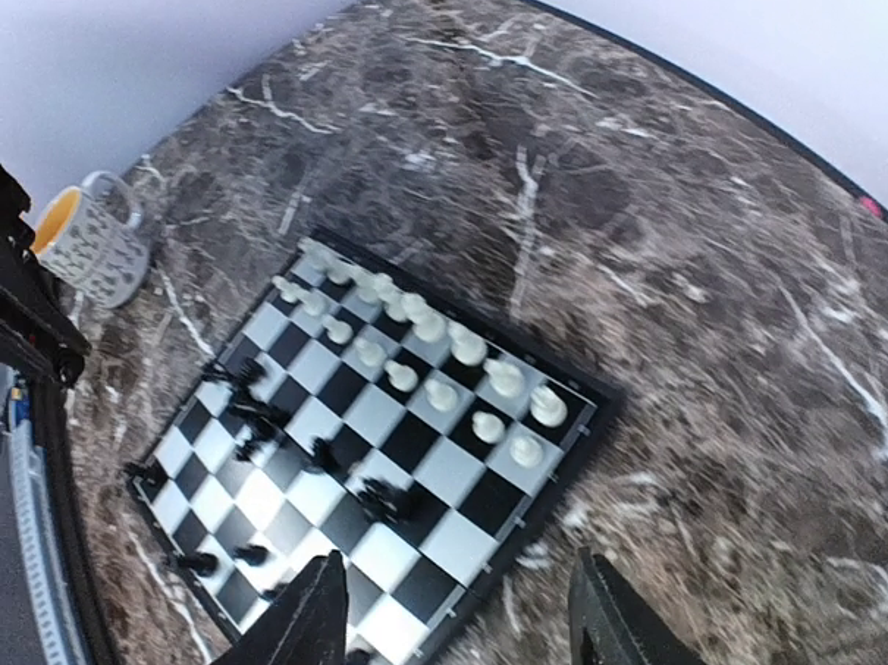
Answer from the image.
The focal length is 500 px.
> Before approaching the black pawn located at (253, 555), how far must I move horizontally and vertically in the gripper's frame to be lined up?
13.4 cm to the left, 17.4 cm down
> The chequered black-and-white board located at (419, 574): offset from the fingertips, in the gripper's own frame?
2.2 cm to the left, 15.4 cm down, 11.4 cm forward
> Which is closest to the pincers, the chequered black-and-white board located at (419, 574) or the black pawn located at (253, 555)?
the chequered black-and-white board
